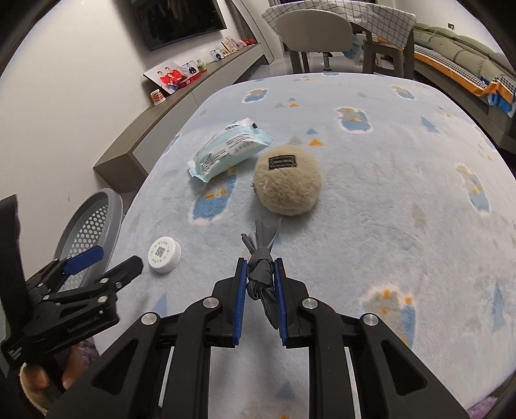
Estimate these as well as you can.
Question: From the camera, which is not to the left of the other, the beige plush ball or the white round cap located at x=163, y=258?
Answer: the beige plush ball

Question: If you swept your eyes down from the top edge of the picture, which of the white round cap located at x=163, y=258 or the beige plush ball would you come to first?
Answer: the beige plush ball

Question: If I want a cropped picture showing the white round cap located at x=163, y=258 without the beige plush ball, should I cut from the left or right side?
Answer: right

